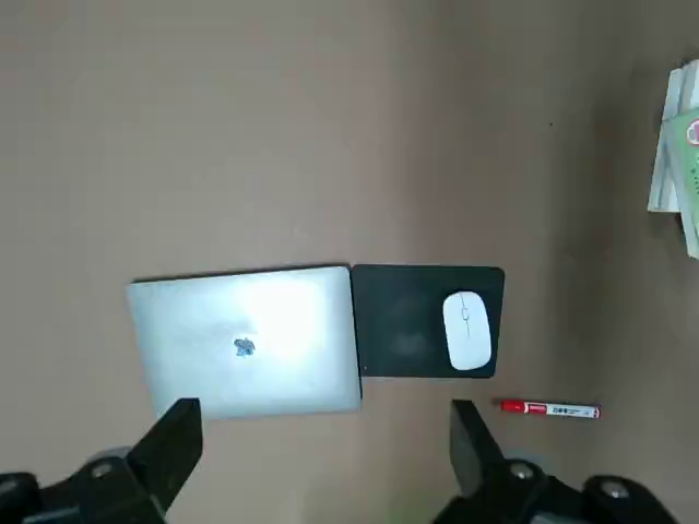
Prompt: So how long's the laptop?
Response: The true length of the laptop, not its pixel size, is 0.304 meters.

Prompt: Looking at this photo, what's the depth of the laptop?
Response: Judging by eye, the laptop is 0.593 meters from the camera.

